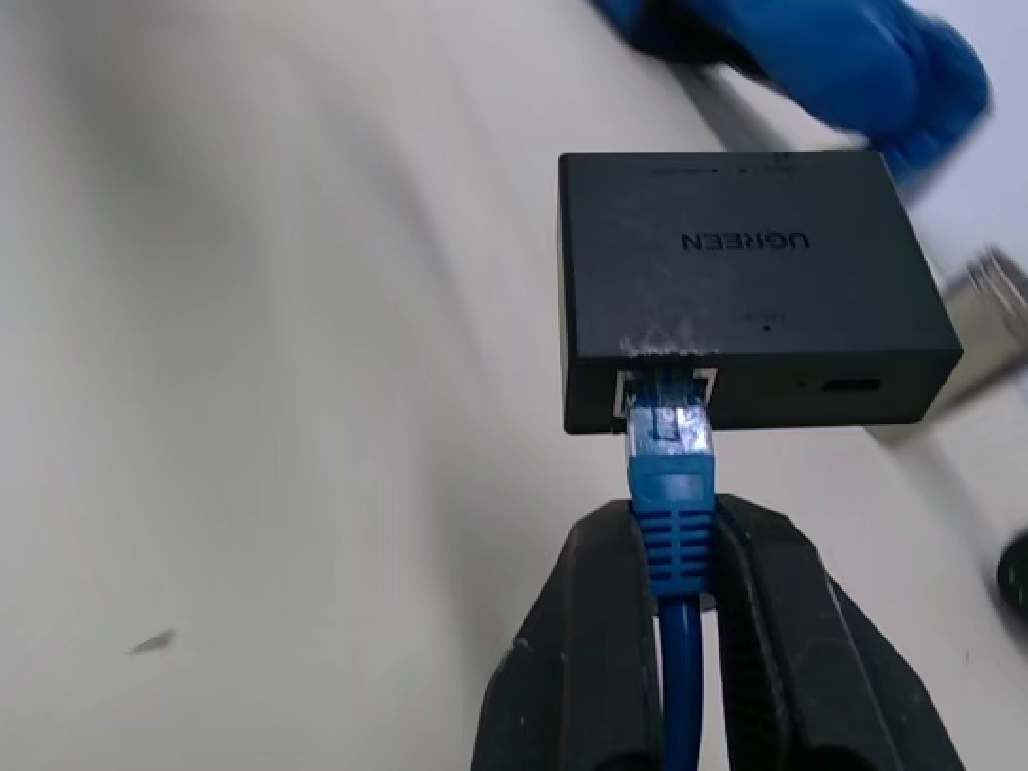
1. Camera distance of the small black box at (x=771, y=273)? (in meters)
approximately 0.106 m
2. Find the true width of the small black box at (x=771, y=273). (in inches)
approximately 2.1 in
